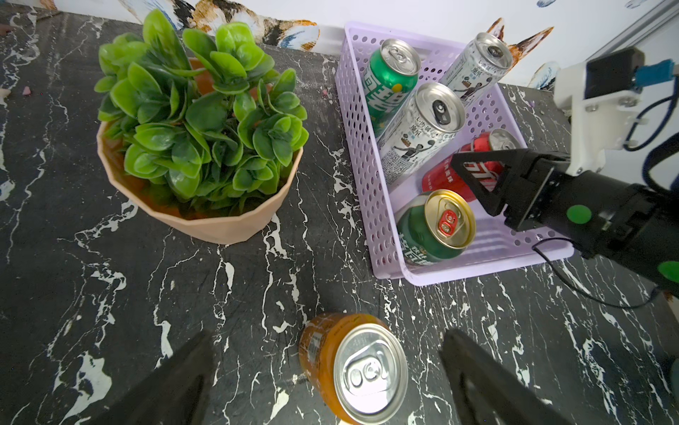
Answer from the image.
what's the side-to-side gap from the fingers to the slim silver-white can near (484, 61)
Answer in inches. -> 7.1 to the right
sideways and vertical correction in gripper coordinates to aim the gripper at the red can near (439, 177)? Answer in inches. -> 5.9 to the right / 1.0 down
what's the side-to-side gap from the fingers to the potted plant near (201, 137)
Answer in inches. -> 3.2 to the left
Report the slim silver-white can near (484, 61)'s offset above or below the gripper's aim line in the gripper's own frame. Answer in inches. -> 4.2 up
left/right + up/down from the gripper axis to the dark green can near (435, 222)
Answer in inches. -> 3.7 to the right / 0.8 down
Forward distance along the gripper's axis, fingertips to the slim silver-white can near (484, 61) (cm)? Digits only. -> 26.1
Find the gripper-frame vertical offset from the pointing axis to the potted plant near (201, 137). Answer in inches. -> 2.2 up
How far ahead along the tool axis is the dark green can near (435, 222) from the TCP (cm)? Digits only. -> 12.6
